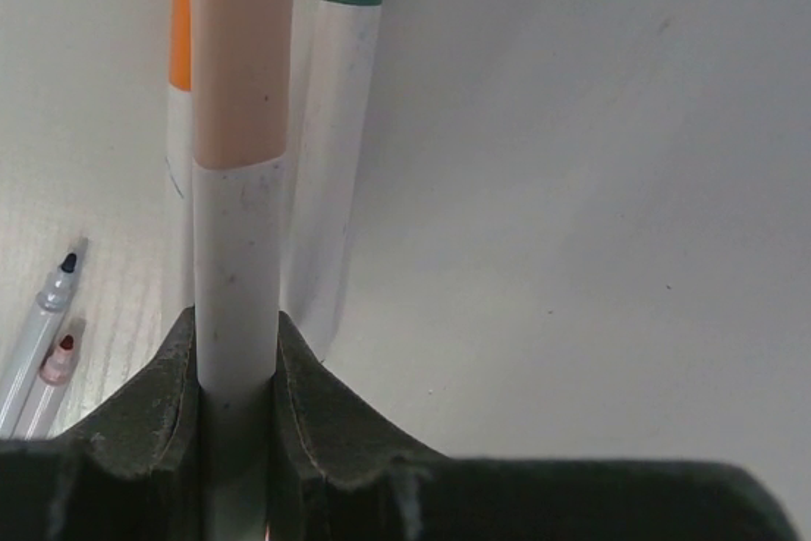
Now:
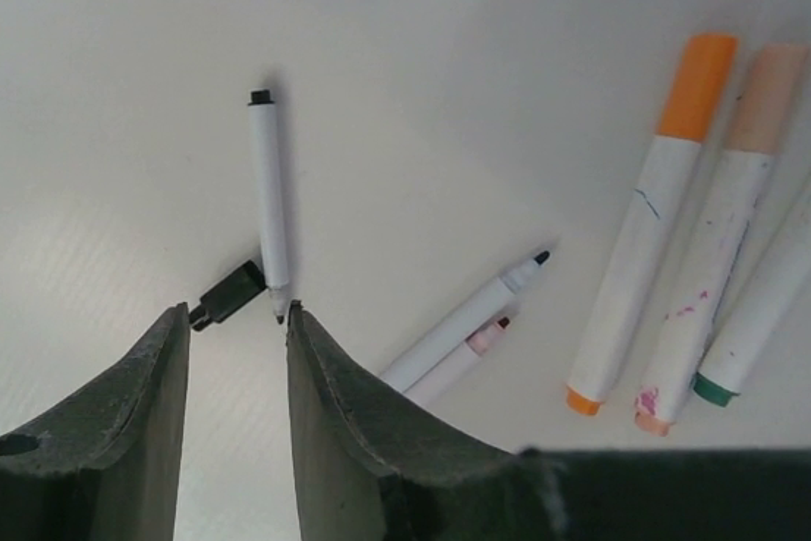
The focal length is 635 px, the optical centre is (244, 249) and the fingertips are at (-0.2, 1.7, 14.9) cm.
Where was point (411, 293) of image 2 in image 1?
out of view
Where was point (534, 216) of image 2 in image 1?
[52, 213]
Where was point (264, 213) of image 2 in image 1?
out of view
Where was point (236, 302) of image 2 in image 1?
out of view
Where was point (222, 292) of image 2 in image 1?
out of view
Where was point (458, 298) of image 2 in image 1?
[13, 331]
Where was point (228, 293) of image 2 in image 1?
out of view
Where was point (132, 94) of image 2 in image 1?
out of view
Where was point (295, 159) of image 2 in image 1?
out of view
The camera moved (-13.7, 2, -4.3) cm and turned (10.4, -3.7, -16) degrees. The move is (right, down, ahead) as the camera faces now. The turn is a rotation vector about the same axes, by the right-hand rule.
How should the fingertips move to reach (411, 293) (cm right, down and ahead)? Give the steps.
In image 1: out of view, so can't triangulate
Estimated depth ≈ 22.7 cm
Right of the camera = (x - centre x) * depth / focal length = (411 - 244) * 22.7 / 635 = 6.0 cm
Down from the camera = (y - centre y) * depth / focal length = (293 - 249) * 22.7 / 635 = 1.6 cm
Offset = (right, down, depth) - fingertips = (6.0, 1.6, 22.7) - (-0.2, 1.7, 14.9) = (6.2, -0.1, 7.8) cm
Between the fingers? no
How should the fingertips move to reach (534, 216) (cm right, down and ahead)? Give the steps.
In image 1: (52, 213)
Lens distortion: small
With the camera's turn undone = (52, 213) rotated by (-10.4, 3.7, 16) degrees = (97, 282)
Shift in x = 97 - 534 = -437 px
Pixels from centre = 97 - 244 = -147 px
Depth = (focal length * move right - pixels from centre * move ahead) / shift = (635 * (-13.7) - (-147) * (-4.3)) / (-437) = (-8699.5 - 632.1) / (-437) = -9331.6 / (-437) = 21.4 cm
Right of the camera = (x - centre x) * depth / focal length = (534 - 244) * 21.4 / 635 = 9.8 cm
Down from the camera = (y - centre y) * depth / focal length = (216 - 249) * 21.4 / 635 = -1.1 cm
Offset = (right, down, depth) - fingertips = (9.8, -1.1, 21.4) - (-0.2, 1.7, 14.9) = (10.0, -2.8, 6.5) cm
Between the fingers? no
